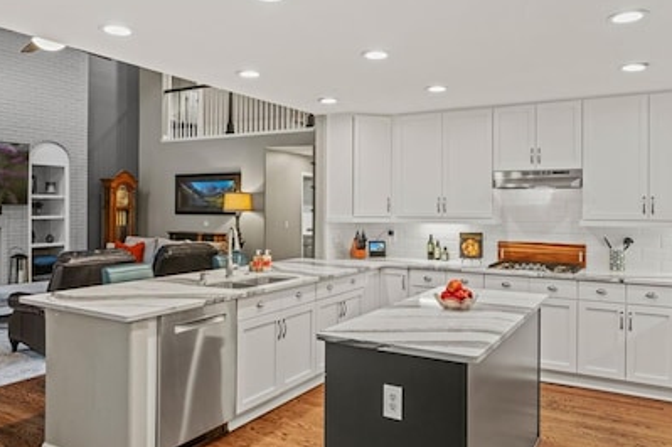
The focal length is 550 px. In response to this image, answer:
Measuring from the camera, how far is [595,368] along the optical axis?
4419mm

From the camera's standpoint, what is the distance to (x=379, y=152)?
5651 mm

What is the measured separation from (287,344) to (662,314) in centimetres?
286

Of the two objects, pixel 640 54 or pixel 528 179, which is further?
pixel 528 179

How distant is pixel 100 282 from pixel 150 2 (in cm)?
316

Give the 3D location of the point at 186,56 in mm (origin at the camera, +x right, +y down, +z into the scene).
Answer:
(-963, -1078, 3557)

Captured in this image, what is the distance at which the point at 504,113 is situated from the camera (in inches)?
198

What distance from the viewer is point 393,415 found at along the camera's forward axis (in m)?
2.30

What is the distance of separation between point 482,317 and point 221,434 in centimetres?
193

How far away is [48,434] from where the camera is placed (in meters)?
3.27

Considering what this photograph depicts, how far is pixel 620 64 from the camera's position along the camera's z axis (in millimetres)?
3567

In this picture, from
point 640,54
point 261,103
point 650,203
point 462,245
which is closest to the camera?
point 640,54

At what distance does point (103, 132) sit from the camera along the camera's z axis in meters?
10.2

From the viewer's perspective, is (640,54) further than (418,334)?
Yes

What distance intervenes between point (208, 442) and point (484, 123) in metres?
3.57

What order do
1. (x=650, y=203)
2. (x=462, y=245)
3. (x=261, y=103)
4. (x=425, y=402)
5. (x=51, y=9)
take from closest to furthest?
(x=425, y=402) < (x=51, y=9) < (x=650, y=203) < (x=462, y=245) < (x=261, y=103)

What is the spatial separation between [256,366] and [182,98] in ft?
23.7

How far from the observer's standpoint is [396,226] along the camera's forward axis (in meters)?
5.95

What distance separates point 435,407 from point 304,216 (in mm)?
6561

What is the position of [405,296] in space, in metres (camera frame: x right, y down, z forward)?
(0.67, 0.70, 5.36)

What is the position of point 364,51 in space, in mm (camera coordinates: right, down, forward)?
(181, -1069, 3389)

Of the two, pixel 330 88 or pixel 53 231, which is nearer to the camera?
pixel 330 88

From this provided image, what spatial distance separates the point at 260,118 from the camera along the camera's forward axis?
29.2ft
